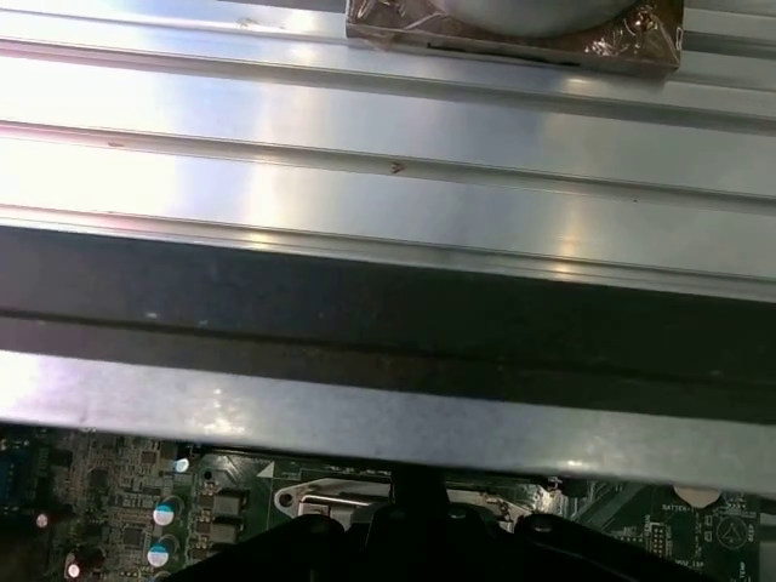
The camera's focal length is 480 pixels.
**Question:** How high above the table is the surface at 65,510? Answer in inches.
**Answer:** 1.2 in

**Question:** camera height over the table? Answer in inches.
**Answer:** 8.8 in

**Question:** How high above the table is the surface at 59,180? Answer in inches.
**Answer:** 0.0 in

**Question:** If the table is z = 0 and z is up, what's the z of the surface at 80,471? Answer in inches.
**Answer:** 1.2 in

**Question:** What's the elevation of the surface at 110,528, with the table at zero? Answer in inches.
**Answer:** 1.2 in

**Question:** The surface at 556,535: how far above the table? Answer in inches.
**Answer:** 4.6 in

